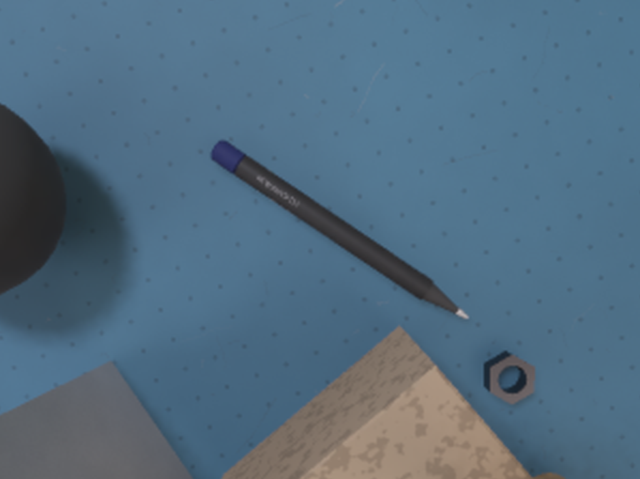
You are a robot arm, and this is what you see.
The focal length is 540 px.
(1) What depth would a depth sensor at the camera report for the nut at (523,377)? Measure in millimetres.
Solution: 194 mm.
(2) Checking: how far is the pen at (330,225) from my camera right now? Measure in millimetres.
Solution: The depth is 194 mm.
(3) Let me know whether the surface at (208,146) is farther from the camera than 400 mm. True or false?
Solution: false
